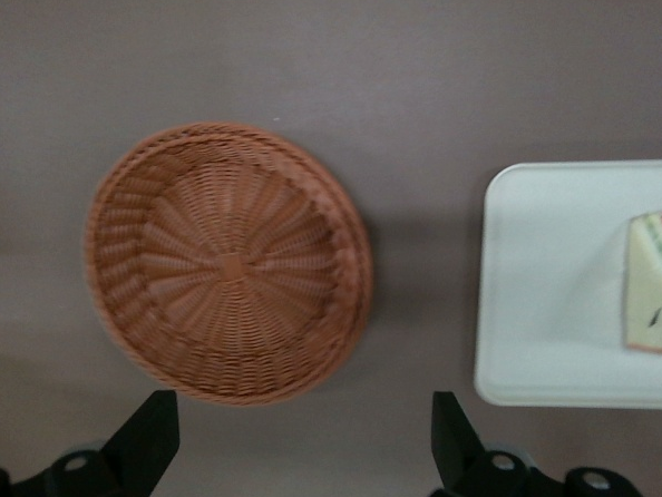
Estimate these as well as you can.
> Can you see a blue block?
nope
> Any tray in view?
yep
